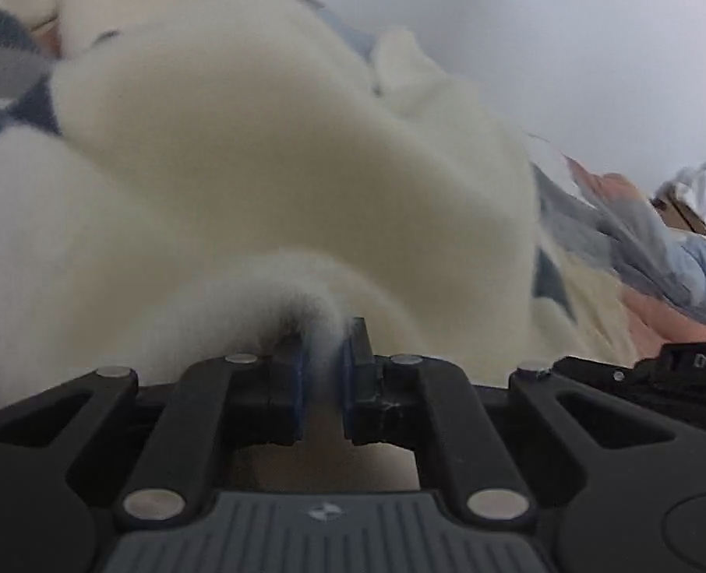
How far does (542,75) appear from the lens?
131.5 cm

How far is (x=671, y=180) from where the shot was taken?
4.501ft

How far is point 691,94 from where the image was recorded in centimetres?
129.1

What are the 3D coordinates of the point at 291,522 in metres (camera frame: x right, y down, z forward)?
(-0.007, 0.027, 0.063)

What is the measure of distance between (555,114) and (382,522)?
4.830 ft

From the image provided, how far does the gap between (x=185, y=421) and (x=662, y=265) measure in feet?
2.796

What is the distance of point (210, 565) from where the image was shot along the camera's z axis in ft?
0.181

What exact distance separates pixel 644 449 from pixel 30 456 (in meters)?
0.082

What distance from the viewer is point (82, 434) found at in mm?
75

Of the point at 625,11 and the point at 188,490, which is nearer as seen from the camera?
the point at 188,490

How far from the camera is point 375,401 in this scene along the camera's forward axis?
0.352 ft

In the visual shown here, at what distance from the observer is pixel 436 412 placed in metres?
0.089

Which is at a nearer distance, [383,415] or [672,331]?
[383,415]

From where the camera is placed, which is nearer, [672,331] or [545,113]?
[672,331]

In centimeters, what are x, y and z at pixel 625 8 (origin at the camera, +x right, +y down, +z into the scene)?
(66.6, -64.7, 119.0)

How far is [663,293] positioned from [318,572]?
0.751 meters

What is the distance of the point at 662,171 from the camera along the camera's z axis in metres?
1.421
